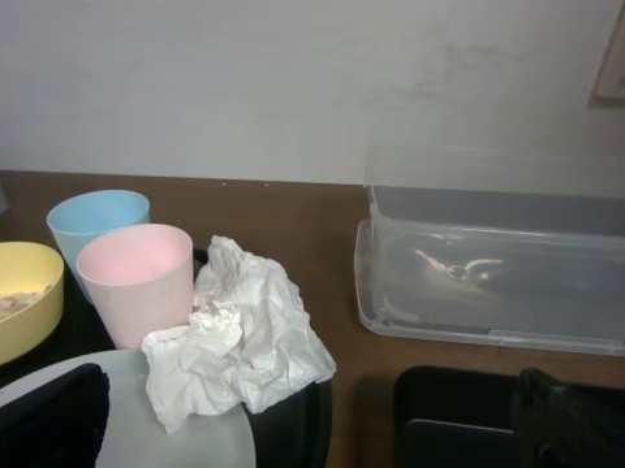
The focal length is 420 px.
The range from the camera to point (378, 154) is 44.7 centimeters.
The range from the camera to point (500, 401) is 26.3 centimeters.
The range from the camera to point (203, 30) is 53.1 centimeters.
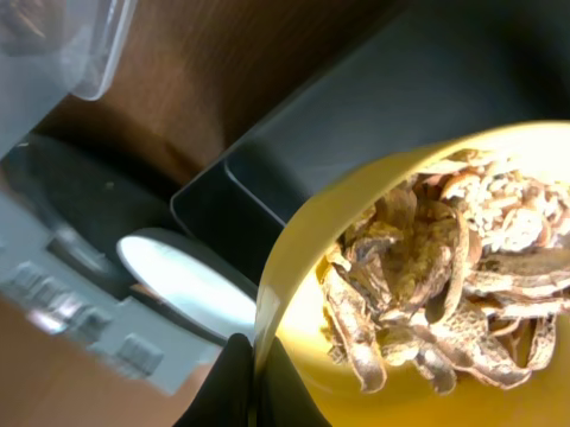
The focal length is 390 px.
The range from the camera to point (78, 247) is 50.5 centimeters.
The range from the camera to point (32, 96) is 18.2 centimeters.
The range from the camera to point (233, 325) is 44.5 centimeters.
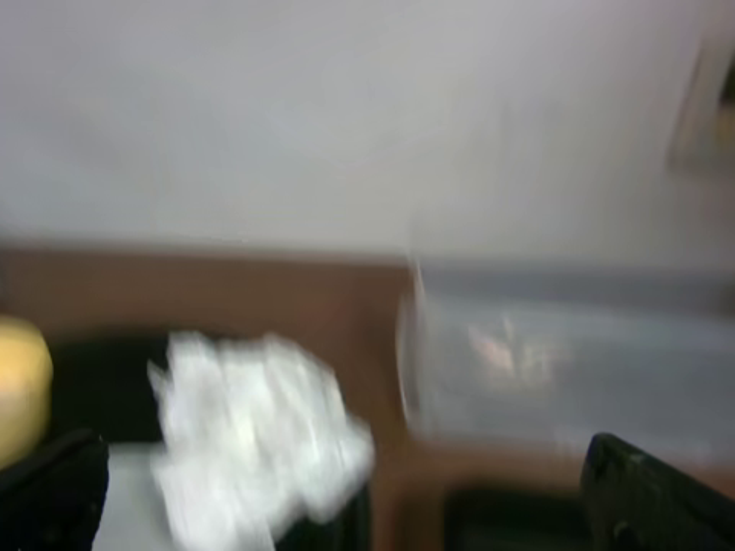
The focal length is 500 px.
The range from the camera to point (284, 331) is 46.6 centimeters.
The range from the camera to point (307, 322) is 48.3 centimeters.
The range from the camera to point (553, 331) is 38.8 centimeters.
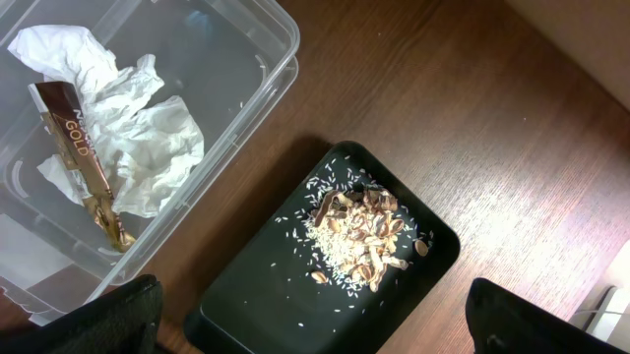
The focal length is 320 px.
The range from the camera to point (329, 19) is 36.6 centimeters.
The range from the camera to point (381, 196) is 35.4 centimeters.
The range from the camera to point (435, 100) is 38.3 centimeters.
